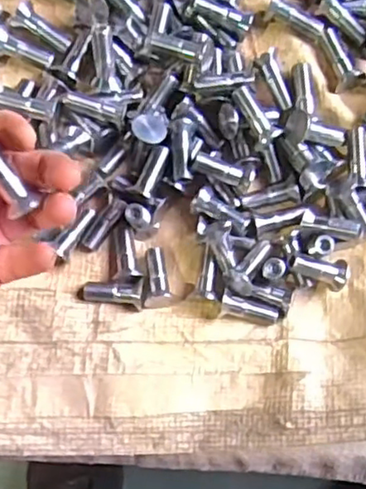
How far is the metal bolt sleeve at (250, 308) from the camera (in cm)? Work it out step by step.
Edges: (220, 303), (280, 315)
Actual size ≈ 3.6 cm
Apparent size = √((280 - 220)² + (315 - 303)²) = 61 px
Focal length ≈ 610 px
Distance from the camera = focal length · actual size / apparent size = 610 · 3.6 / 61 = 36.0 cm
